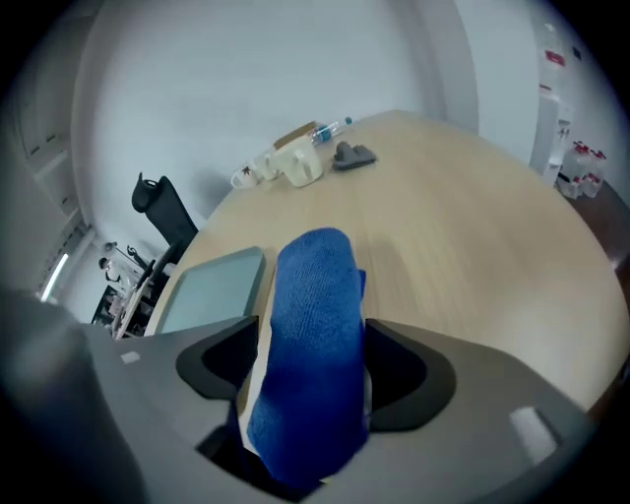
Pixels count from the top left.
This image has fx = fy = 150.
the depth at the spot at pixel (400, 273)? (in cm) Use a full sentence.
From the viewpoint of this photo, the spot at pixel (400, 273) is 11.9 cm away.
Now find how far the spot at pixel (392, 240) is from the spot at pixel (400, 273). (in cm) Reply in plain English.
Straight-line distance, the spot at pixel (400, 273) to the spot at pixel (392, 240): 3.8 cm.
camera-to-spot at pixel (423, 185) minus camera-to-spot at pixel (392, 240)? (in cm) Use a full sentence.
The offset in depth of the spot at pixel (423, 185) relative to the spot at pixel (392, 240) is 2.2 cm.
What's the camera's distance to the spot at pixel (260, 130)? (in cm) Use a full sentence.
The camera sees the spot at pixel (260, 130) at a depth of 65.9 cm.
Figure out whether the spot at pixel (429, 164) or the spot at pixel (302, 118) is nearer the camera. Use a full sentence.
Between the spot at pixel (302, 118) and the spot at pixel (429, 164), the one more in the foreground is the spot at pixel (429, 164).
